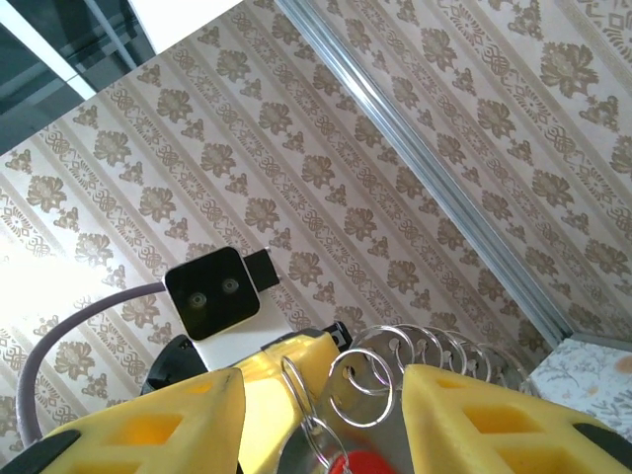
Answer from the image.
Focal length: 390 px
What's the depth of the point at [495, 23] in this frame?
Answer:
47.4 centimeters
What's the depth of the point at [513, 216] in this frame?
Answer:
69.5 centimeters
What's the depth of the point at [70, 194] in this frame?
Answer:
70.2 centimeters
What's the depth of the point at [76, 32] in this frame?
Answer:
256.4 centimeters
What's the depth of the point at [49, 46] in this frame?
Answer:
200.6 centimeters
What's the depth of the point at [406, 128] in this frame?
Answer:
77.4 centimeters
